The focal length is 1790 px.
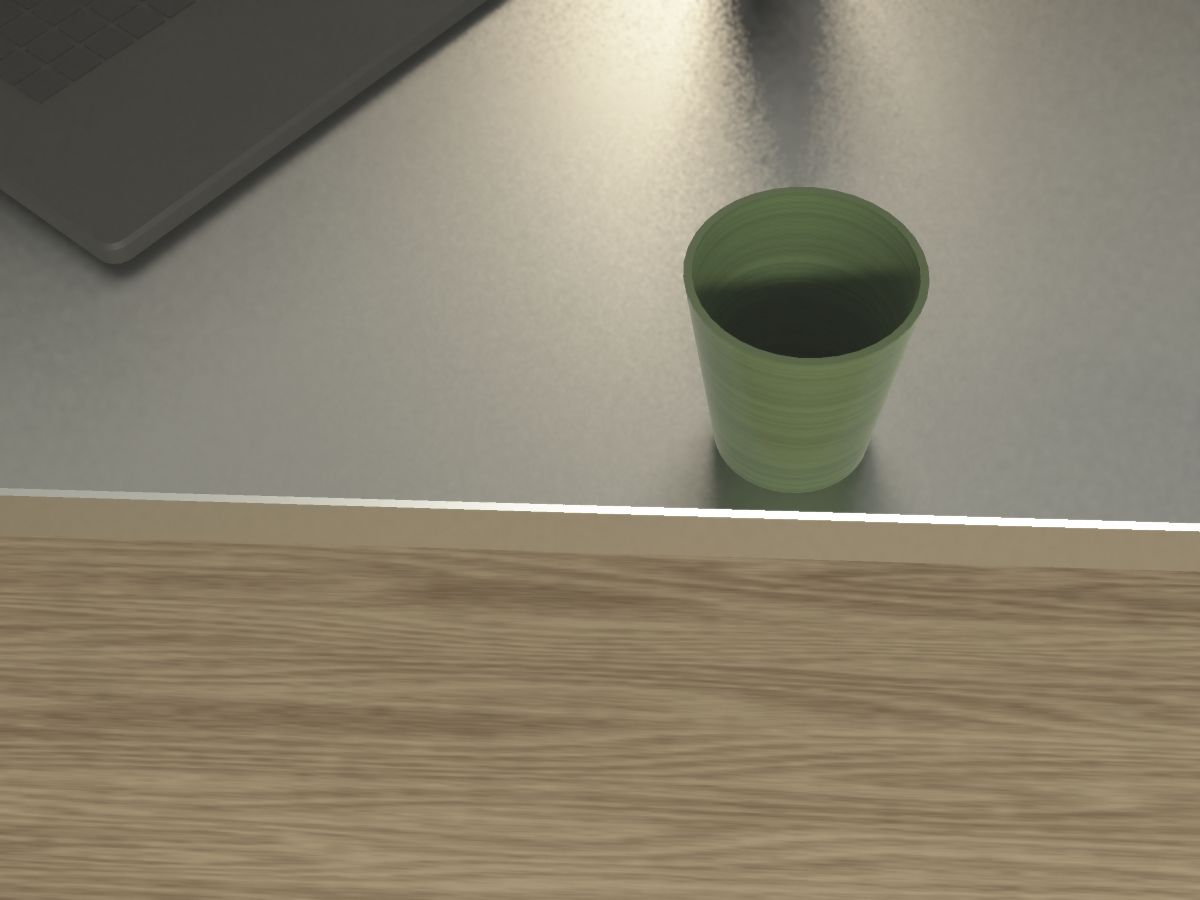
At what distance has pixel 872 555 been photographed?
678 mm

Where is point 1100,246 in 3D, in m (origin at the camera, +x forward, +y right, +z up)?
(0.741, 0.208, 0.084)

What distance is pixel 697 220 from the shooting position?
75.7cm

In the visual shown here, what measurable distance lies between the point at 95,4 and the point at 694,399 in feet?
1.181

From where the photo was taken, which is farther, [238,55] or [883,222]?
[238,55]

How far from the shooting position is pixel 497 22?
0.841 m

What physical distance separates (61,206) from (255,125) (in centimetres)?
9.0

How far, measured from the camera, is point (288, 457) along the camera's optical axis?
68.4 centimetres

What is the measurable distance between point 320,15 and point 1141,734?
106.6 centimetres

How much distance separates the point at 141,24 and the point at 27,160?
9.6 cm

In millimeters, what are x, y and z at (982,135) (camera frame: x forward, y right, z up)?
(785, 168, 138)

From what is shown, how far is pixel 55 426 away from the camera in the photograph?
2.284 feet

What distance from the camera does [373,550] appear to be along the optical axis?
1722 mm

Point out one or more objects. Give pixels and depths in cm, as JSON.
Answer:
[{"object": "cup", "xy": [801, 305], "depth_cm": 67.6}]

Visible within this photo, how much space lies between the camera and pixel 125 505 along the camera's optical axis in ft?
2.228

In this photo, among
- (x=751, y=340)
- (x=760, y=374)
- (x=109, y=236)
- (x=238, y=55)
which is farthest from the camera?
(x=238, y=55)

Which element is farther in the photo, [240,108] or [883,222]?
[240,108]

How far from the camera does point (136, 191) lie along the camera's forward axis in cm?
75.9
